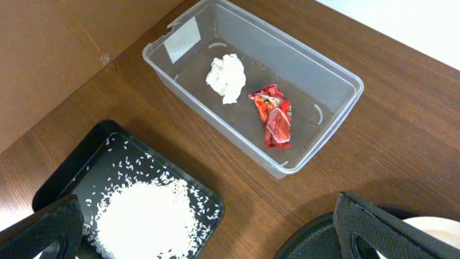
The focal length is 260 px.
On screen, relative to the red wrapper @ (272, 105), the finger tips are lower.
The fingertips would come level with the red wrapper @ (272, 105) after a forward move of 33.3 centimeters.
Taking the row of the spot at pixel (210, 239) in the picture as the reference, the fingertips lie above it.
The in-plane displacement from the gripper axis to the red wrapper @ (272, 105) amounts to 10.4 centimeters right and 10.7 centimeters down.
